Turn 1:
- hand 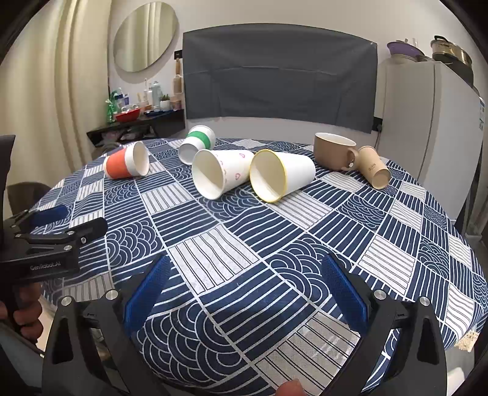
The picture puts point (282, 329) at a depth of 4.8 inches.
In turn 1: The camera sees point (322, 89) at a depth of 33.1 inches.
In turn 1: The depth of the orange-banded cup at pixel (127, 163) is 12.4 inches.
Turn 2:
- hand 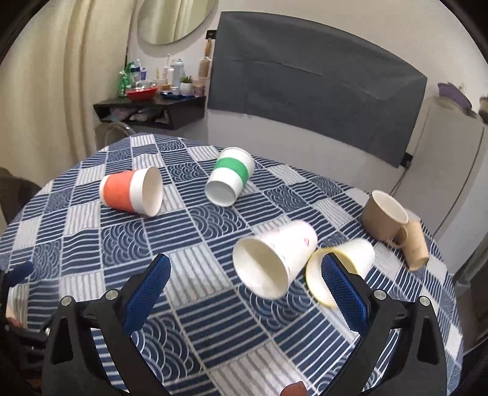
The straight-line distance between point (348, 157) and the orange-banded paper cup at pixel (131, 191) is 39.7 inches.
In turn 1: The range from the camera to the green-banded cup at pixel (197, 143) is 14.8 inches.
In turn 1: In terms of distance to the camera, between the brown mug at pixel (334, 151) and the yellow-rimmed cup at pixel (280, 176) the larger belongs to the brown mug.
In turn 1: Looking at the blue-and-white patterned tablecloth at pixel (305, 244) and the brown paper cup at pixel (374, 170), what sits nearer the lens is the blue-and-white patterned tablecloth.
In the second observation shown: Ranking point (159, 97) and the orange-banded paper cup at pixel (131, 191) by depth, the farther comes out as point (159, 97).
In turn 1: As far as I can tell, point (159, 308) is 5.2 inches from the camera.
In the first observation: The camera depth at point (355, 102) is 32.6 inches.
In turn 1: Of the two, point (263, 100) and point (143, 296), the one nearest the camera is point (143, 296).
